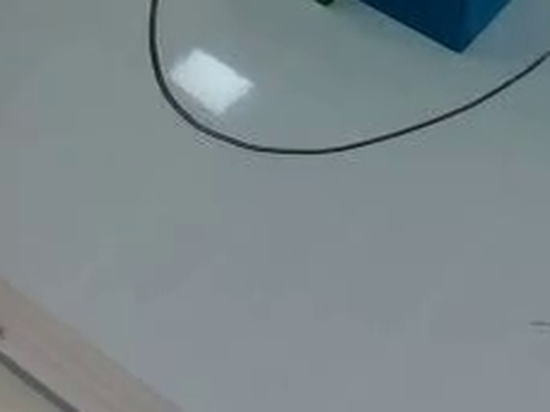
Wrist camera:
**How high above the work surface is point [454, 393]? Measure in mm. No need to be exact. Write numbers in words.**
Zero millimetres.

